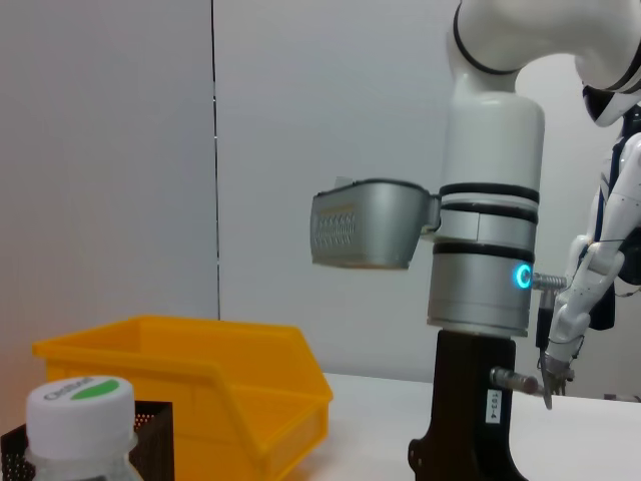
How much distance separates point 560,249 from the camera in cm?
239.0

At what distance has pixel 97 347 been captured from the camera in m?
0.566

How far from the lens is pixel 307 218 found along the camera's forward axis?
2.877ft

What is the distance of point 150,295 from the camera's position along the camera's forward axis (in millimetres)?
762

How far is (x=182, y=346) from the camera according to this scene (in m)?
0.609

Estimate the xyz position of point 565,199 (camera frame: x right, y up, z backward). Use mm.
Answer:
(968, 168, -2368)

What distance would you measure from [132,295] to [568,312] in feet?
4.927

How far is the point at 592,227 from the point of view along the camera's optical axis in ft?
6.700

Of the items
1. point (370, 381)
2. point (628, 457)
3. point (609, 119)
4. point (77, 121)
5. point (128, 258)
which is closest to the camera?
point (628, 457)

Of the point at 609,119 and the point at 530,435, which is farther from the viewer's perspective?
the point at 609,119

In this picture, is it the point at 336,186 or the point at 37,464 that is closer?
the point at 37,464

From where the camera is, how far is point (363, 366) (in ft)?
2.834

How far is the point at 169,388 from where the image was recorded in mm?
464

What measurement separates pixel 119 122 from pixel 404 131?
0.367m

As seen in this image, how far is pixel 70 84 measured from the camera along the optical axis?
0.633 m

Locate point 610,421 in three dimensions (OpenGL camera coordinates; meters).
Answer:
(0.318, -0.191, -0.661)

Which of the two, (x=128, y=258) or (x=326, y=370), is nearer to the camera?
(x=128, y=258)

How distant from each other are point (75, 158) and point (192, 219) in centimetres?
23.6

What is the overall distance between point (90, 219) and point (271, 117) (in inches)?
12.93

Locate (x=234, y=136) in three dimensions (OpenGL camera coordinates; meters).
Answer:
(-0.117, 0.158, -0.905)

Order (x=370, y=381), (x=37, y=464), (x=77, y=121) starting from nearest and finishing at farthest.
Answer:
1. (x=37, y=464)
2. (x=77, y=121)
3. (x=370, y=381)

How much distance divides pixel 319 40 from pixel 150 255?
379 mm

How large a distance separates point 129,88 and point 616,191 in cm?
155.6
